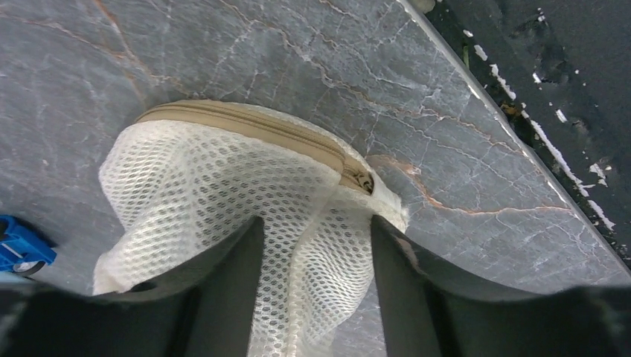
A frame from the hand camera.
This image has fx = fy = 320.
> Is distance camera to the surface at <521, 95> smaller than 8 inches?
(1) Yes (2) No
1
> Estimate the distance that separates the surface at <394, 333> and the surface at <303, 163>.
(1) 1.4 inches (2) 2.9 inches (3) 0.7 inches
2
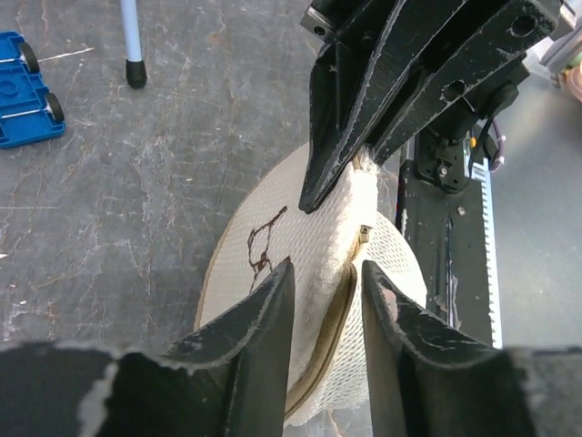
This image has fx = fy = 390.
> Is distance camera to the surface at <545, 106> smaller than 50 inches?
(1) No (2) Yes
2
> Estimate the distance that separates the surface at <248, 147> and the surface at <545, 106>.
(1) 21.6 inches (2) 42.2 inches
1
